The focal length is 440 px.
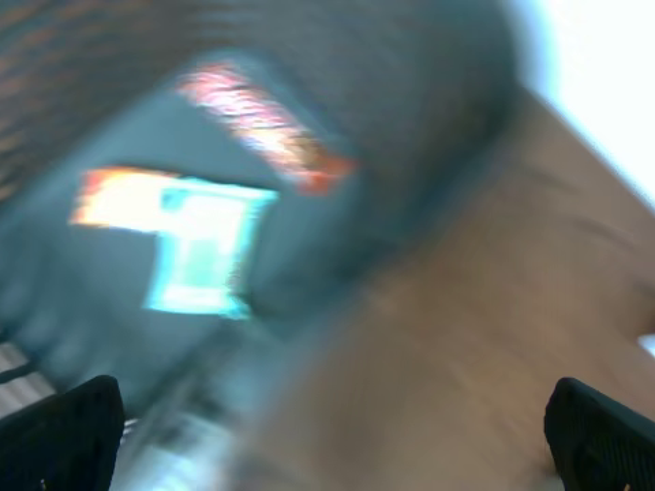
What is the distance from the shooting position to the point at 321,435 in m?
0.457

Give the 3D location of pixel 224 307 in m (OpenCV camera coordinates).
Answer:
(-0.100, 0.060, 0.430)

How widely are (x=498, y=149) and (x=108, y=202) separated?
0.437m

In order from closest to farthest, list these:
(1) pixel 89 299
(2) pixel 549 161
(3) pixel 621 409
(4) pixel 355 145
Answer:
(3) pixel 621 409, (1) pixel 89 299, (4) pixel 355 145, (2) pixel 549 161

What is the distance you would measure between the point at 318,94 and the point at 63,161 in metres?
0.257

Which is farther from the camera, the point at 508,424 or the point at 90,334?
the point at 508,424

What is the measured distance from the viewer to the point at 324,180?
46.2 cm

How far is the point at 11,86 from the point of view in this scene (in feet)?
1.045

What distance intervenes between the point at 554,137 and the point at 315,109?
0.308 m

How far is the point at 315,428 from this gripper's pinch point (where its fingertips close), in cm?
39.5

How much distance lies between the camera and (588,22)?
1.504 ft

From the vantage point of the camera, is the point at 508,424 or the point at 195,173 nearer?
the point at 195,173

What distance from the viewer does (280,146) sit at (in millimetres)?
456

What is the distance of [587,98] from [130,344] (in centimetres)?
56.8

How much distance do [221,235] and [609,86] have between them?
452 mm

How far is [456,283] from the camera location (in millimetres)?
503

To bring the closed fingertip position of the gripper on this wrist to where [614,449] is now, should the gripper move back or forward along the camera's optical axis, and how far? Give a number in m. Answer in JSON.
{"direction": "back", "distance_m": 0.022}

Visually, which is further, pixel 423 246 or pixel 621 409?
pixel 423 246

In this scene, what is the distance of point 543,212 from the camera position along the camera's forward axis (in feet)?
1.745

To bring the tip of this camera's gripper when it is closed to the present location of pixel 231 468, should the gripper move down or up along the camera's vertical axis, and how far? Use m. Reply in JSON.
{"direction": "down", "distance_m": 0.189}

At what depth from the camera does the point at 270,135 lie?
45.5 centimetres

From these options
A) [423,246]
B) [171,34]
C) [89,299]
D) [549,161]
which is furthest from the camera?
[549,161]

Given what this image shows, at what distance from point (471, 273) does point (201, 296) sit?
29.8 centimetres

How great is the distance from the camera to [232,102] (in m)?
0.451

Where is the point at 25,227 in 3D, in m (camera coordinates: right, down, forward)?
(-0.287, -0.017, 0.418)

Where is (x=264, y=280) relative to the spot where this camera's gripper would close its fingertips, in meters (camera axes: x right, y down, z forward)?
(-0.062, 0.000, 0.343)

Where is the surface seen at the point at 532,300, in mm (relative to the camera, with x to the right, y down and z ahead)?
(239, 64, 512)
